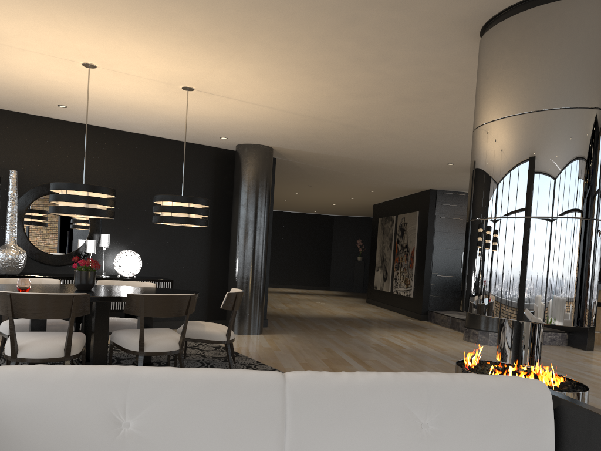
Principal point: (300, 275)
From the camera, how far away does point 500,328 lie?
324 centimetres

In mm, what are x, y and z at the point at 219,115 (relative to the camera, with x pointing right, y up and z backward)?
(-931, 1830, -5936)

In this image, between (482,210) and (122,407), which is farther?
(482,210)

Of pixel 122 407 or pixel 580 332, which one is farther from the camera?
pixel 580 332

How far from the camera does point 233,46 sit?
3.91 m

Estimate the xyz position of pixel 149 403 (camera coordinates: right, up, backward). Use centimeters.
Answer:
(-46, -39, -158)

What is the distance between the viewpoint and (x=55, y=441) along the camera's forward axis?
151 cm

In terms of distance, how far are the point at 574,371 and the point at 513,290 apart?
403cm

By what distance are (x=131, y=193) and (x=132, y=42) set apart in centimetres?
341

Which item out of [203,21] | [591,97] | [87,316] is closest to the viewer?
[591,97]

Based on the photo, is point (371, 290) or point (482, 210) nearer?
point (482, 210)

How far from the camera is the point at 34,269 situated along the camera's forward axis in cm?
656

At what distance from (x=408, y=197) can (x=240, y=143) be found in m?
5.55

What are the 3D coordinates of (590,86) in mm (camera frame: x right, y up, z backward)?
(1559, 1017, -2788)

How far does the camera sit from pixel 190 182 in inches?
298

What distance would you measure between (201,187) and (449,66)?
14.8 ft

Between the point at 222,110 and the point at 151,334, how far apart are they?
2.67m

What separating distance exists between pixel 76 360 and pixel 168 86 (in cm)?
284

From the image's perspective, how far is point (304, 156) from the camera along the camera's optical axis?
8.07 m

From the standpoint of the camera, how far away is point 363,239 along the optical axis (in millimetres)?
18677

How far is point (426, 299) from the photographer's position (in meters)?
10.8

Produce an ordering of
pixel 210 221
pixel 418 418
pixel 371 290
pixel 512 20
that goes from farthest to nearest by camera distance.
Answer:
pixel 371 290, pixel 210 221, pixel 512 20, pixel 418 418

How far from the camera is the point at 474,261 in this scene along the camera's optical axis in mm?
3259
